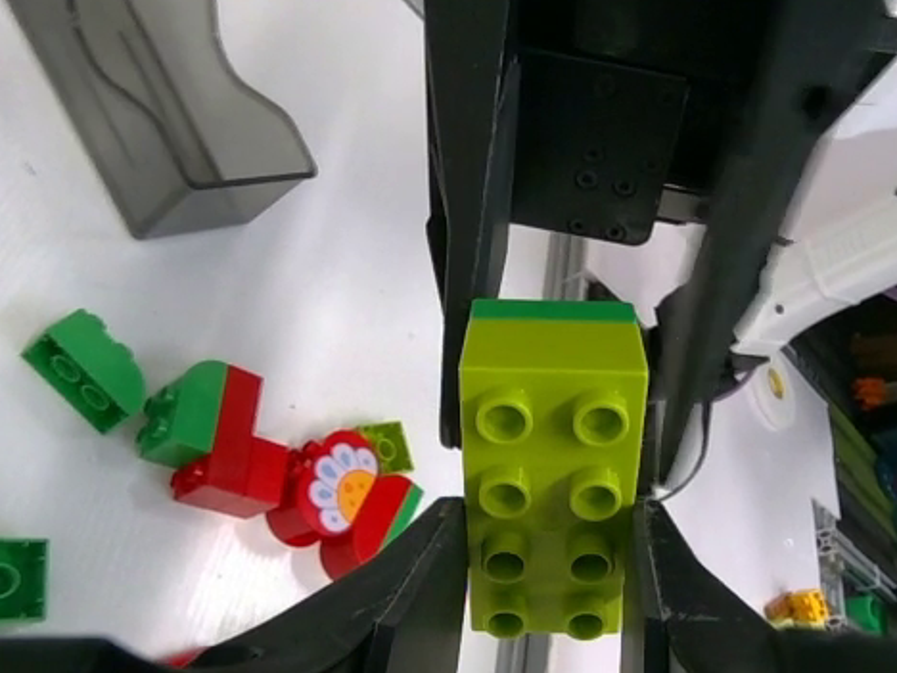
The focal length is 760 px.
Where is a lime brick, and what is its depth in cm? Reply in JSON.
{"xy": [552, 384], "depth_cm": 12.6}
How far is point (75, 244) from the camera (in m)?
0.354
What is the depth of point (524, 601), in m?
0.152
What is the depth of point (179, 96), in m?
0.419
